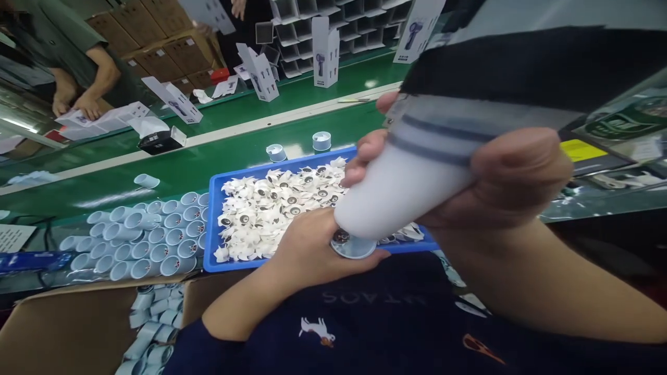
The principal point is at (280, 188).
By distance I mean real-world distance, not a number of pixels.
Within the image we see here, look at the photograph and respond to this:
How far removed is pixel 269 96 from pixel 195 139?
416mm

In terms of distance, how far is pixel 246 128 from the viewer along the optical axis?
2.198 feet

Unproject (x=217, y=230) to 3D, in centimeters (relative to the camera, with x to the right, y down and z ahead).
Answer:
(-14.6, 12.8, 38.0)

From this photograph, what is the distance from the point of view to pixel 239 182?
1.428ft

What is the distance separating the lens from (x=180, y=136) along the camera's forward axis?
709 mm

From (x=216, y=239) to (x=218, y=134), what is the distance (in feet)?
1.865

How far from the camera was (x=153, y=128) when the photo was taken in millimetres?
632

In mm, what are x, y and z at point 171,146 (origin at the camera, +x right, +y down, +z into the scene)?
(-464, -240, 701)

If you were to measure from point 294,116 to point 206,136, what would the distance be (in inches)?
15.12

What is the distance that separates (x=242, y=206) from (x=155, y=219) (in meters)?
0.243

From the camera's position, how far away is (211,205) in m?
0.403

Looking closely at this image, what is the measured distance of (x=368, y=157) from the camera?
0.105 m

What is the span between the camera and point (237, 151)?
0.757 metres

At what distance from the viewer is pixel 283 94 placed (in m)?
0.815

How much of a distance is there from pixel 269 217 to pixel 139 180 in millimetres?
548

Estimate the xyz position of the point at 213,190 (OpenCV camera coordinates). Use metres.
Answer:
(-0.173, 0.008, 0.427)

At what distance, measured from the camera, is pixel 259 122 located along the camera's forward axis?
0.658 m
